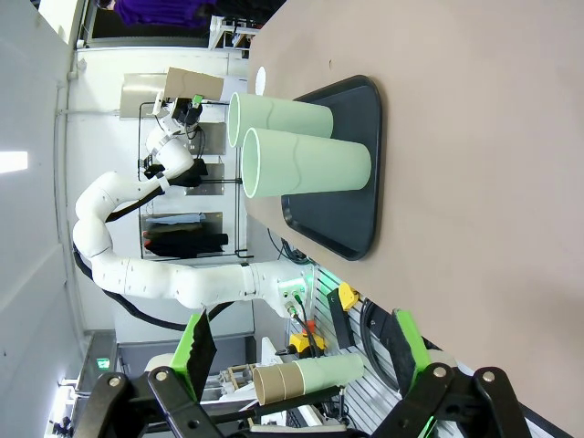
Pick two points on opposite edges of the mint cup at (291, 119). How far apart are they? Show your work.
Real span: about 17.2 cm
Edges: (227, 119), (332, 119)
Span in the image = 332 - 227 = 105 px
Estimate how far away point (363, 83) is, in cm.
42.2
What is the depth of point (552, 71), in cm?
18.3
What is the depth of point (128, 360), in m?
4.035
